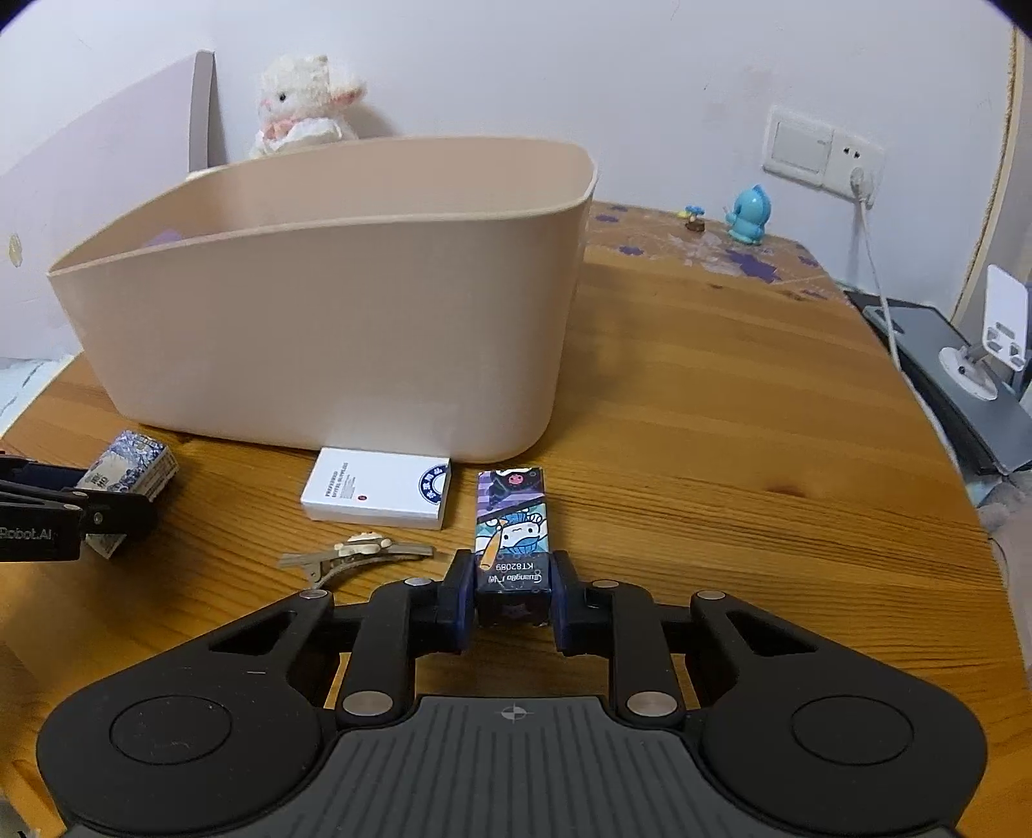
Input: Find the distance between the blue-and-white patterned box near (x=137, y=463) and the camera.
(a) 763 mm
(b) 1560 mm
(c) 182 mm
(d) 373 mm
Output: c
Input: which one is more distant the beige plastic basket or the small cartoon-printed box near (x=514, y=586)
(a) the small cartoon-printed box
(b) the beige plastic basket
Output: b
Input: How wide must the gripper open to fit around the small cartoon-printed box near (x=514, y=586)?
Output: 21 mm
